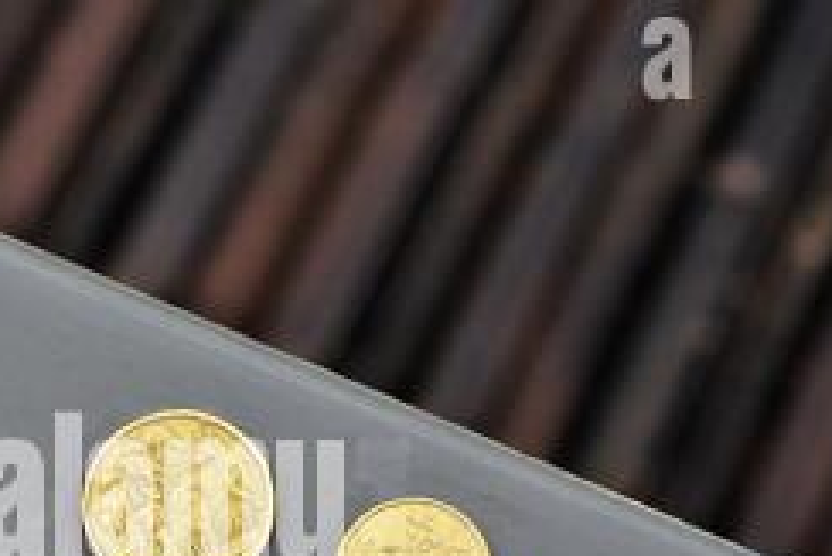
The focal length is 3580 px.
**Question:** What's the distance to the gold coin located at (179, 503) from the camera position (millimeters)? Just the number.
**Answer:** 471

